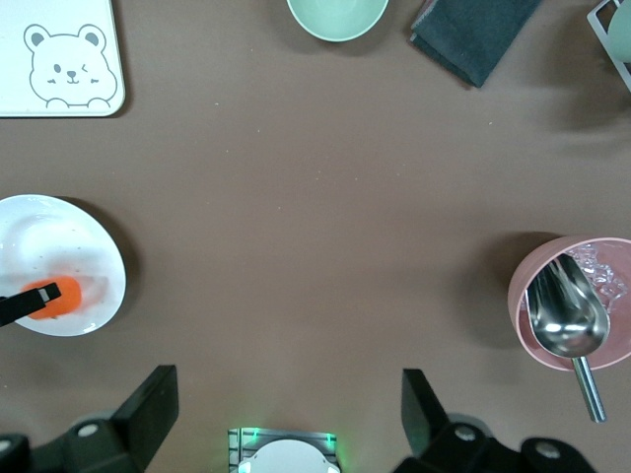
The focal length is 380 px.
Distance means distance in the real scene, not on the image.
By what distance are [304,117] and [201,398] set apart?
502mm

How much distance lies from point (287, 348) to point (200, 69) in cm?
43.6

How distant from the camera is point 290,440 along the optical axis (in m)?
0.675

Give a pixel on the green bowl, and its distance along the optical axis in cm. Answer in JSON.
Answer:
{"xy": [338, 15], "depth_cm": 47.2}

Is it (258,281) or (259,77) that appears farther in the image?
(258,281)

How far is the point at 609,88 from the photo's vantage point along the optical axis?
19.70 inches

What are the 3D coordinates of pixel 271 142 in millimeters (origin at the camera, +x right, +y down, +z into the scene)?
(-64, -132, 526)

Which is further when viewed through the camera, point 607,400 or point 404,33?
point 607,400

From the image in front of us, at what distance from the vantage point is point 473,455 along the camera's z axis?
96mm

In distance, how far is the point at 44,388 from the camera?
2.162 ft

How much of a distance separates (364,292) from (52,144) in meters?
0.497

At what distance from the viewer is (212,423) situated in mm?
680

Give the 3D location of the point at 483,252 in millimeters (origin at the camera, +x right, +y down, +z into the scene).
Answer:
(250, 22, 574)

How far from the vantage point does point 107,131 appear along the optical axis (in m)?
0.523

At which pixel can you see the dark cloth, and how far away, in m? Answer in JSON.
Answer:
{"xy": [472, 30], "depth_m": 0.464}

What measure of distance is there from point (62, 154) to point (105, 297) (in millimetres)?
216

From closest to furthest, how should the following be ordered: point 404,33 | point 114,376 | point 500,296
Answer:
point 404,33 < point 500,296 < point 114,376

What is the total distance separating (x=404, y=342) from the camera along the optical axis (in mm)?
623

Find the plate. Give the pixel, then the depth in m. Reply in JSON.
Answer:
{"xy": [61, 264], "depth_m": 0.576}

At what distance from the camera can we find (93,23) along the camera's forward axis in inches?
18.87

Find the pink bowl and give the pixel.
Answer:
[619,335]
